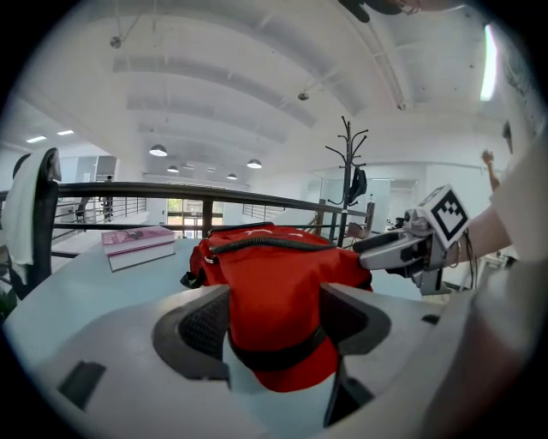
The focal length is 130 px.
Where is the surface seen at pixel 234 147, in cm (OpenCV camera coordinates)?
(-176.7, -308.4, 504.0)

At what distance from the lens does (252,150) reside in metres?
5.32

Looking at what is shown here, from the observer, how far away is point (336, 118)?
2.94 metres

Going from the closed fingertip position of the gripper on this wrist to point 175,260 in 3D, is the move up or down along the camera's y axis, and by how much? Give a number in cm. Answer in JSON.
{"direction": "down", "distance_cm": 8.4}

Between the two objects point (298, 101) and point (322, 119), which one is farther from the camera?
point (322, 119)

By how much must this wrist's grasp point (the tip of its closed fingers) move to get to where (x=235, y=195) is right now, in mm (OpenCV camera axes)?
(-252, -204, 670)

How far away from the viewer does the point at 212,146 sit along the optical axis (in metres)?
4.80

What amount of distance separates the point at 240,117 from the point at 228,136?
115.7 cm

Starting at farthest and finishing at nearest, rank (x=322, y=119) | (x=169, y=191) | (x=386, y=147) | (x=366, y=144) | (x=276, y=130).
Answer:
(x=276, y=130)
(x=322, y=119)
(x=366, y=144)
(x=386, y=147)
(x=169, y=191)

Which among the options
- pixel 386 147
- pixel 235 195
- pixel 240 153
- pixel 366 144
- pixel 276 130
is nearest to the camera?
pixel 235 195

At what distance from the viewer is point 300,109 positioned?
292.5 cm

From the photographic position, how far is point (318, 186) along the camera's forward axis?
5234 millimetres

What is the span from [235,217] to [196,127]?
219.05 inches

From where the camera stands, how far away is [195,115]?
2.95 metres

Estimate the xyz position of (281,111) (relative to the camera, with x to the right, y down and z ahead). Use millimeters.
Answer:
(178, -3117, 3085)

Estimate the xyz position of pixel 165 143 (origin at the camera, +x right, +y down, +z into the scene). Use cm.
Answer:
(-461.1, -319.1, 401.6)

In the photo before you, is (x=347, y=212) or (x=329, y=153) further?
(x=329, y=153)

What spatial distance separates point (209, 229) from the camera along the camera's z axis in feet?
2.35

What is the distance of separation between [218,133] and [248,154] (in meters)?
1.76

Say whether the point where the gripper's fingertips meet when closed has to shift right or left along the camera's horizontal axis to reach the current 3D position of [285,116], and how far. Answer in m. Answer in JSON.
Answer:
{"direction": "right", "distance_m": 0.307}

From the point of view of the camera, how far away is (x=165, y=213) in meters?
6.11

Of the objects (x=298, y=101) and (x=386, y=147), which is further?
(x=298, y=101)

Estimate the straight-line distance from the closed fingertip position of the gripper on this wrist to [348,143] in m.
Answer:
1.18

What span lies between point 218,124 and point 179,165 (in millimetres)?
3296

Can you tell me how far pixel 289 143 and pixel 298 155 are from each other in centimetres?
75.9

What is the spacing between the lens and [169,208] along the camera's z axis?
6.33 metres

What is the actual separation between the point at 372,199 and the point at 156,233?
10.749ft
